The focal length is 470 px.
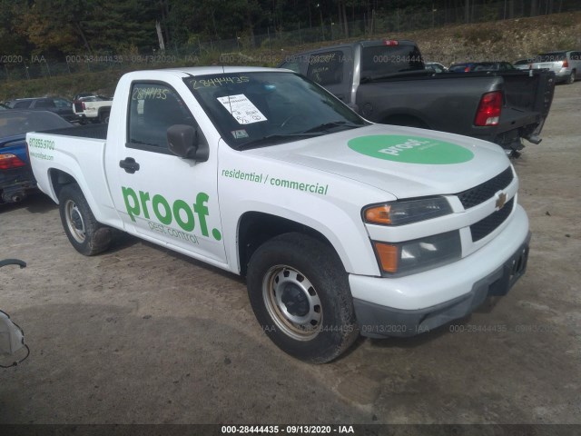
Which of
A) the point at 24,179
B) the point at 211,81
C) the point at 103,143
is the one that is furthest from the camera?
the point at 24,179

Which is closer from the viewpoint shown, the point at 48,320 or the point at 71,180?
the point at 48,320

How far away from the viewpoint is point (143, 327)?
3662mm

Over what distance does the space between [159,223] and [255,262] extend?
120cm

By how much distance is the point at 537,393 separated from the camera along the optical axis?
2645 mm

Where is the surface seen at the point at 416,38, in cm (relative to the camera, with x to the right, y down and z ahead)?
(987, -1407, 3650)

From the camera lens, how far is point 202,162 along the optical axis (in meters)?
3.25

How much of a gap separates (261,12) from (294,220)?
55.8 meters

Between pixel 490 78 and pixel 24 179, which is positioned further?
pixel 24 179

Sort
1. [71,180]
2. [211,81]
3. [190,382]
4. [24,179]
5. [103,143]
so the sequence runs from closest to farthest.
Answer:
[190,382]
[211,81]
[103,143]
[71,180]
[24,179]

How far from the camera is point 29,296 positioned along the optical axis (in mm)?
4379

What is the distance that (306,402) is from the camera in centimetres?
272

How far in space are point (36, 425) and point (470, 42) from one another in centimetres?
3732

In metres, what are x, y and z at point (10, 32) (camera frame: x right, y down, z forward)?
(-32.47, -21.52, 53.91)

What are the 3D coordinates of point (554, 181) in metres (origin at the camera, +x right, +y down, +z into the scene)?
(3.62, -0.50, 6.39)

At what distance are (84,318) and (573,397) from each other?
11.6 ft

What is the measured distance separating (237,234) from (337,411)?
1271mm

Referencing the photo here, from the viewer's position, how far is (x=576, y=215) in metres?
5.08

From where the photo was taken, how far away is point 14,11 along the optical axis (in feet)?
176

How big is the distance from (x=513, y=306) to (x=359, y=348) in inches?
50.4

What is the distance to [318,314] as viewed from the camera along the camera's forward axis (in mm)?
2908

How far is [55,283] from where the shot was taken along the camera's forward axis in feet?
15.1

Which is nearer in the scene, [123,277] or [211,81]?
[211,81]
